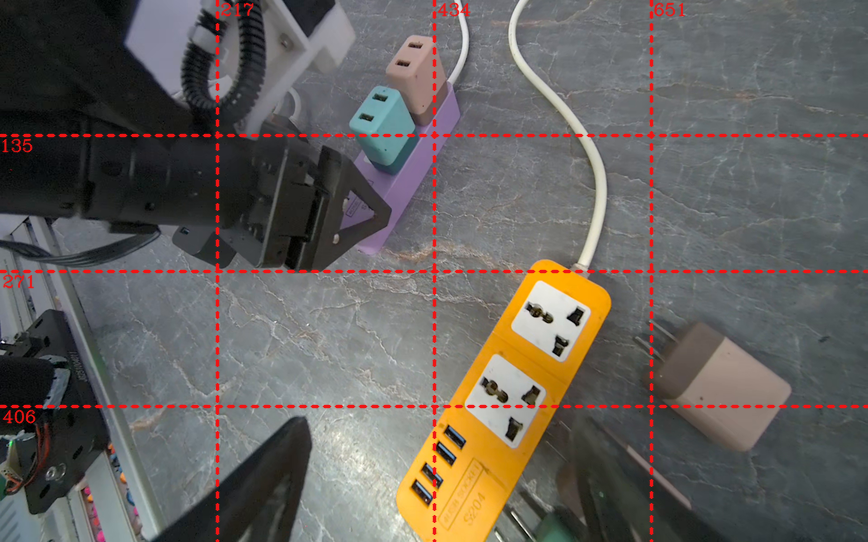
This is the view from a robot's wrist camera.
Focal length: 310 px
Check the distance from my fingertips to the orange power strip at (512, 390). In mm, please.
88mm
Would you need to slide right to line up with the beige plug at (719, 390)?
yes
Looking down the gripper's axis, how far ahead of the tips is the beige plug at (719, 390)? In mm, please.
43mm
